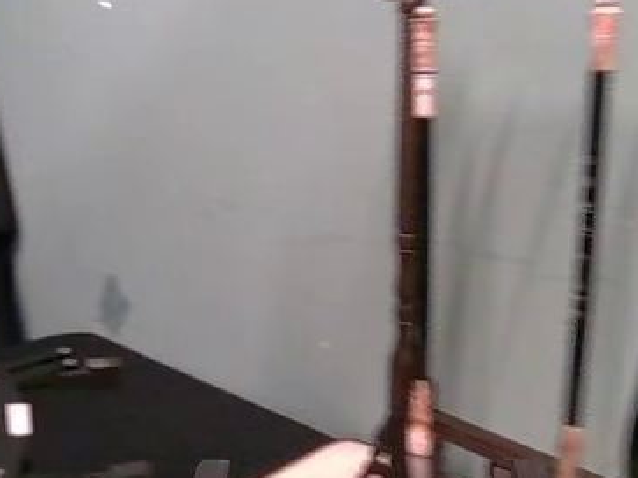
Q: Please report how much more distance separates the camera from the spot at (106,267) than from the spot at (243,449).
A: 356 millimetres
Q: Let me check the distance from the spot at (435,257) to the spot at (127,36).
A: 450 millimetres
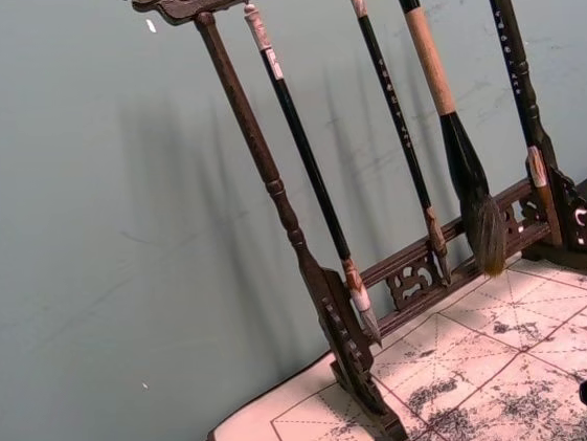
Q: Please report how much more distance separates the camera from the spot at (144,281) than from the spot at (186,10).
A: 103 millimetres
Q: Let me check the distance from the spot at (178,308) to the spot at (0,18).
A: 246 millimetres
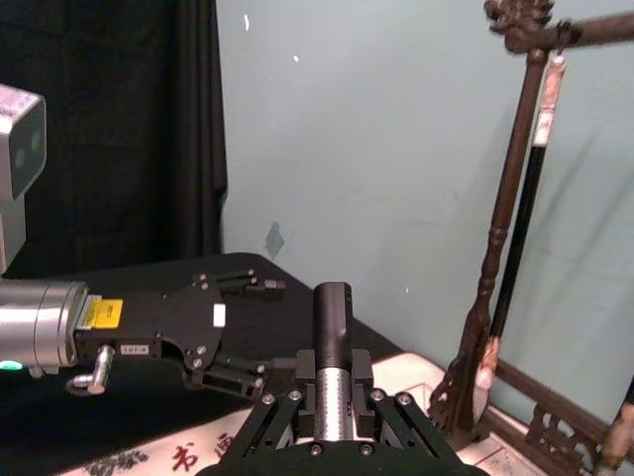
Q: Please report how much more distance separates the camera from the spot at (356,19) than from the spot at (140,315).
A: 268 millimetres
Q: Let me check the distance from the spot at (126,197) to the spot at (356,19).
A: 623 millimetres
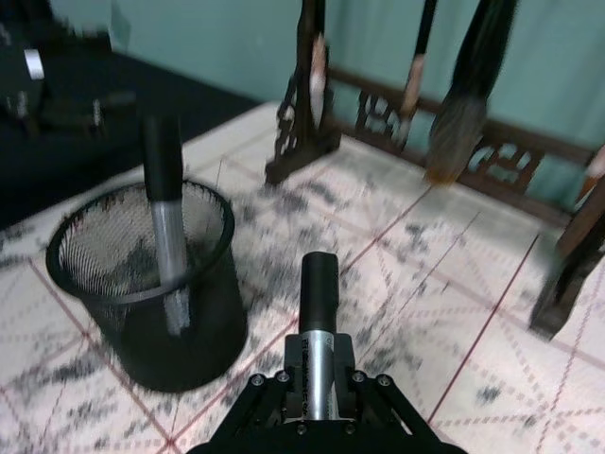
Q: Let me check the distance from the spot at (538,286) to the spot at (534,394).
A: 87 millimetres
